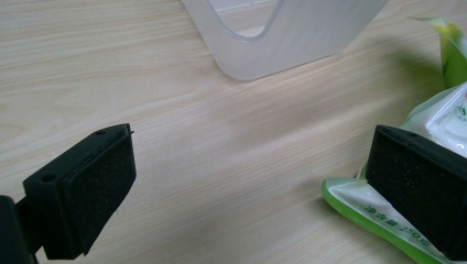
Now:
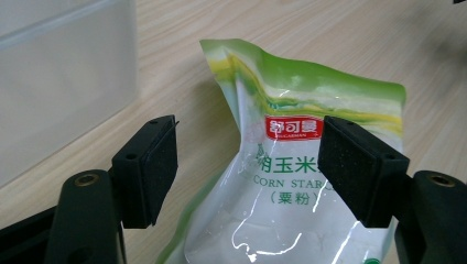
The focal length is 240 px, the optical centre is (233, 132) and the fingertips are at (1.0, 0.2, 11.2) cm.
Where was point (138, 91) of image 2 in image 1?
[344, 46]
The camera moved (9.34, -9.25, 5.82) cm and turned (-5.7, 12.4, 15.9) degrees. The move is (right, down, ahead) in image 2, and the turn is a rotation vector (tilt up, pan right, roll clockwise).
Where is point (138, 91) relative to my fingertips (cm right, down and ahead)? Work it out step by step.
In image 1: (344, 46)
Lens distortion: small
With the camera's turn undone = (344, 46) rotated by (5.7, -12.4, -15.9) degrees = (260, 4)
Shift in x = 260 − 138 = 122 px
Pixels from centre = 260 − 233 = 27 px
Depth = (focal length × move right − pixels from centre × move ahead) / shift = (240 × 9.34 − 27 × 5.82) / 122 = (2241.6 − 157.14) / 122 = 2084.46 / 122 = 17.1 cm
Right of the camera = (x − centre x) × depth / focal length = (138 − 233) × 17.1 / 240 = -6.8 cm
Down from the camera = (y − centre y) × depth / focal length = (91 − 132) × 17.1 / 240 = -2.9 cm
Offset = (right, down, depth) − fingertips = (-6.8, -2.9, 17.1) − (1.0, 0.2, 11.2) = (-7.8, -3.1, 5.9) cm
Between the fingers? no
